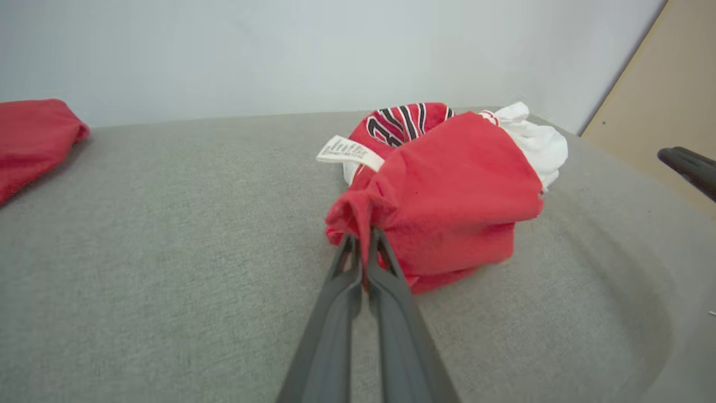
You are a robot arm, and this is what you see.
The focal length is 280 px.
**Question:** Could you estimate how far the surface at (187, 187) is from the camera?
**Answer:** 0.230 m.

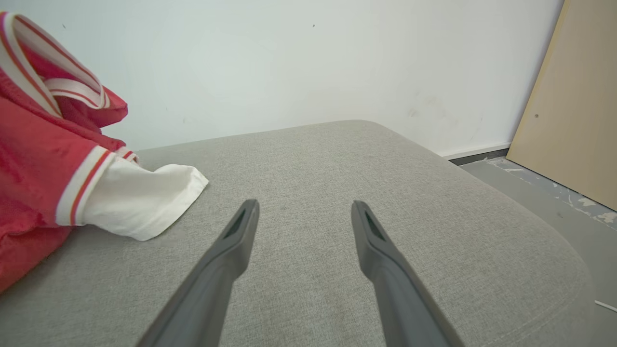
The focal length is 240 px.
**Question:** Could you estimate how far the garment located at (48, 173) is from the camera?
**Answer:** 0.167 m.

